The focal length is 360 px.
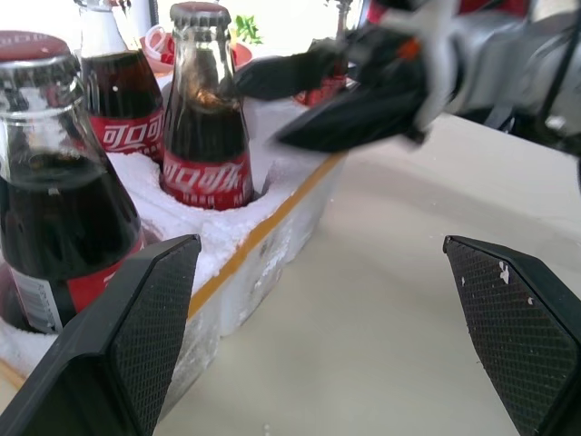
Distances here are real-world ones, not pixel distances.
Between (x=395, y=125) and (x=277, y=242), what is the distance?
0.097m

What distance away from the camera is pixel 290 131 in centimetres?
16.8

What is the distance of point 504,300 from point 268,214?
0.130 m

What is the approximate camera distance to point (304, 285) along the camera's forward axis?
276 millimetres

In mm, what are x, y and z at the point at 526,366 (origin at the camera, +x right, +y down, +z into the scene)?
(45, 28, 68)

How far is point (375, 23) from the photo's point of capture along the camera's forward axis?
0.681 feet

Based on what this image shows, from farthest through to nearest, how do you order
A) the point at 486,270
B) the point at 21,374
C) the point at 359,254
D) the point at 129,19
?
the point at 359,254 > the point at 129,19 > the point at 21,374 > the point at 486,270

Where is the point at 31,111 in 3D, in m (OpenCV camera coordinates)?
(-0.075, -0.031, 0.102)

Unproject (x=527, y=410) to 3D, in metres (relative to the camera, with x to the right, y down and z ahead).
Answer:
(0.045, 0.036, 0.067)

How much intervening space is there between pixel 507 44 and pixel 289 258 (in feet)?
0.666

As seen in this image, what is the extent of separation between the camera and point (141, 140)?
8.72 inches

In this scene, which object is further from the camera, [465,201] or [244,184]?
[465,201]

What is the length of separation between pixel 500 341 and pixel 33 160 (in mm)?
136

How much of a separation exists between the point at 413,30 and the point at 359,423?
8.74 inches

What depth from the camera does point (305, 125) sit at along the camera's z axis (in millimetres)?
166

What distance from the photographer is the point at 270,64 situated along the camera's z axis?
0.221 meters

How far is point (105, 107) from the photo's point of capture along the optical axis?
0.678 feet

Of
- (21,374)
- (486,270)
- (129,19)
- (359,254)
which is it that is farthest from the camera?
(359,254)

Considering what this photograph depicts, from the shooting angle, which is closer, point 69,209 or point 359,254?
point 69,209

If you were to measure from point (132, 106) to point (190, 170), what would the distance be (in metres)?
0.062

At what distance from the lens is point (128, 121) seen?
0.212 meters

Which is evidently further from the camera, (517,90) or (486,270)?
(517,90)

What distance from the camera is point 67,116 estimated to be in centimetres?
11.1
